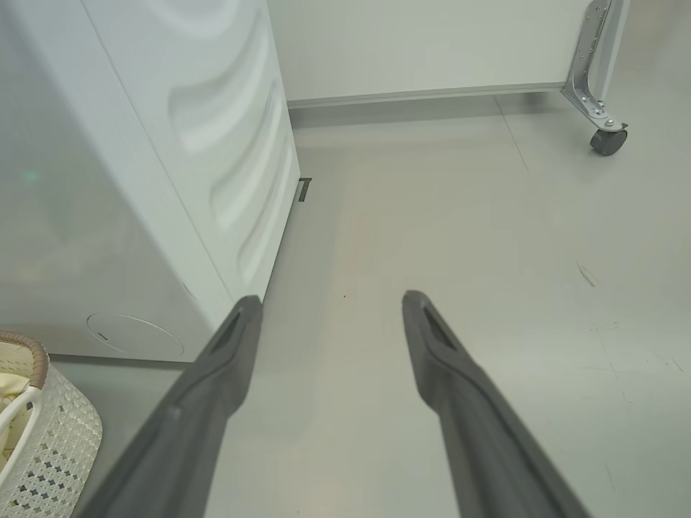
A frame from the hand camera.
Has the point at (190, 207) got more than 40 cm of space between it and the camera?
Nope.

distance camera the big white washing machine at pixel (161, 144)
28.4 cm.

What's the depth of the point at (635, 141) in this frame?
73.4 cm.

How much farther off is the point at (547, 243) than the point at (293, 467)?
18.8 cm.

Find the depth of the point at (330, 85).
80.9 cm.

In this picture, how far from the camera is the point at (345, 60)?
76.5 cm.

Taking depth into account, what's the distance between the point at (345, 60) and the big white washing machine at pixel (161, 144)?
60.5 cm.

